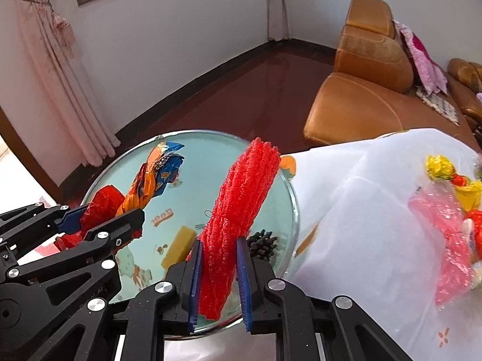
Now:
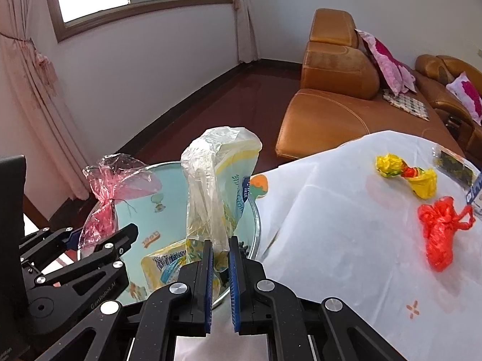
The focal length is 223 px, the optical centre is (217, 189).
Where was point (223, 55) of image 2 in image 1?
[253, 31]
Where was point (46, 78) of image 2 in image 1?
[64, 40]
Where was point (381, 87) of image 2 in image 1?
[415, 83]
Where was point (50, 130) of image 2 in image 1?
[65, 93]
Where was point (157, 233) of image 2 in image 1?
[170, 211]
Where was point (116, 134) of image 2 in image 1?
[136, 101]
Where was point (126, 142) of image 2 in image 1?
[145, 110]
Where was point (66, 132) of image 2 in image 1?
[83, 96]
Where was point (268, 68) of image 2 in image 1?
[298, 49]
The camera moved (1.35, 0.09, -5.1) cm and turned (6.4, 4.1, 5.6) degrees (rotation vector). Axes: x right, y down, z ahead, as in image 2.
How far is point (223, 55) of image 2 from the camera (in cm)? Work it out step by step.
Same point in image 1: (253, 31)
Lens distortion: too large to triangulate
Estimated depth ≈ 191.3 cm
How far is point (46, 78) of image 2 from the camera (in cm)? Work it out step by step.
Same point in image 1: (64, 40)
Lens distortion: too large to triangulate
Estimated depth ≈ 60.8 cm
